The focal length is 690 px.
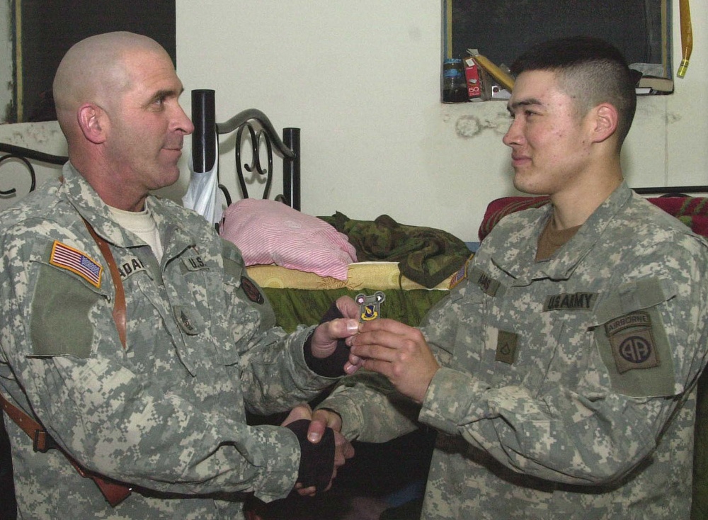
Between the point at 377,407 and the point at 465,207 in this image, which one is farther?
the point at 465,207

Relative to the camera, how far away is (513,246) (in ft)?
5.66

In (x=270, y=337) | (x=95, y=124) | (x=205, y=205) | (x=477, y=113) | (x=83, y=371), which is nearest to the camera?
(x=83, y=371)

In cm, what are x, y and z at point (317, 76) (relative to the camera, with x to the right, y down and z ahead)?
(-20, -103, 388)

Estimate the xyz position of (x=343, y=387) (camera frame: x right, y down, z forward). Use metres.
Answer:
(-0.03, 0.35, 1.88)

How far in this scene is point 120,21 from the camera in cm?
436

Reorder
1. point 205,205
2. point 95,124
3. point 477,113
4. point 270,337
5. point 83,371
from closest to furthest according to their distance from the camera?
point 83,371, point 95,124, point 270,337, point 205,205, point 477,113

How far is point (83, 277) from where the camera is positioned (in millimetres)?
1284

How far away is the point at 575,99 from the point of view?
1.60m

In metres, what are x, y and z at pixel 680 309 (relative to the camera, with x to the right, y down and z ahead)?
(0.60, 0.09, 1.27)

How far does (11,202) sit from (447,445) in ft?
11.7

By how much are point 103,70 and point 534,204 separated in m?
1.75

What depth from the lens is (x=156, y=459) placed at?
4.16 feet

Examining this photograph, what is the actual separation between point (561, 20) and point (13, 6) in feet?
11.2

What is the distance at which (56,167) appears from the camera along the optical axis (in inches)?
173

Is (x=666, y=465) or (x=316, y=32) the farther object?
(x=316, y=32)

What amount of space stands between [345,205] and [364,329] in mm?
2319

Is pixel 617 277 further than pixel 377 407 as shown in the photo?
No

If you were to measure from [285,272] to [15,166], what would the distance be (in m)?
2.70

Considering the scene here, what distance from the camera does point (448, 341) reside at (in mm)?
1735

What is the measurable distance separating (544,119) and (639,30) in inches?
87.7

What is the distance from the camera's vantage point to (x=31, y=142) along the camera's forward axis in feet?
14.3

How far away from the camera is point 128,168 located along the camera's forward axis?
59.0 inches
